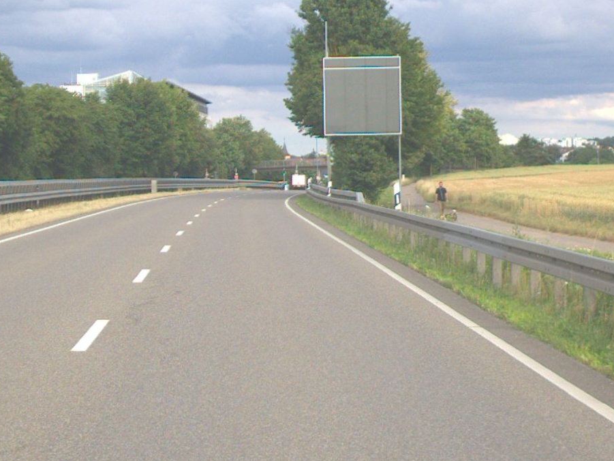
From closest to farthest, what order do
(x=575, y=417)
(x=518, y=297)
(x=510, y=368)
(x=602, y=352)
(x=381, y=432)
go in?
(x=381, y=432), (x=575, y=417), (x=510, y=368), (x=602, y=352), (x=518, y=297)

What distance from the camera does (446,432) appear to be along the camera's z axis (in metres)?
13.8

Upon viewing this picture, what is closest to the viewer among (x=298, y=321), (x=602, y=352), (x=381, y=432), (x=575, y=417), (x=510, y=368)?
(x=381, y=432)

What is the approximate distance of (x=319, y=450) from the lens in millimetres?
12816

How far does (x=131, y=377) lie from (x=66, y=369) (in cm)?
78

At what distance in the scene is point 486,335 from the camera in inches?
846

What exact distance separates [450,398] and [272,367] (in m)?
2.74

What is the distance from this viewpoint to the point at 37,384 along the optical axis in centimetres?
1653

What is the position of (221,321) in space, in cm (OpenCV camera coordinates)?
(-86, 91, 2344)

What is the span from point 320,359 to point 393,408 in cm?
386

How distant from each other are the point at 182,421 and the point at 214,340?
6.76 metres

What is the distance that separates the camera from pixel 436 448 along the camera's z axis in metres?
12.9

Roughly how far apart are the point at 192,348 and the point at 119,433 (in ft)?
21.5

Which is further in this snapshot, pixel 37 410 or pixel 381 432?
pixel 37 410

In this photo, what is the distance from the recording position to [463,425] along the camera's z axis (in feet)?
46.3

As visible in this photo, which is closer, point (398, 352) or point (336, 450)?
point (336, 450)

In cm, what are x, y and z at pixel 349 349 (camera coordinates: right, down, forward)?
(36, 101, 2011)

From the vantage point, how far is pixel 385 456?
12.5m

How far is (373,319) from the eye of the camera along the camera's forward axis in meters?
24.1

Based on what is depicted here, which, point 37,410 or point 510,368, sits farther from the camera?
point 510,368

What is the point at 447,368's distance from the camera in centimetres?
1819

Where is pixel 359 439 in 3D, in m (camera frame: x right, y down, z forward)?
(0.30, 1.18, 13.39)

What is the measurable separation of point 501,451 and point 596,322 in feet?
31.4
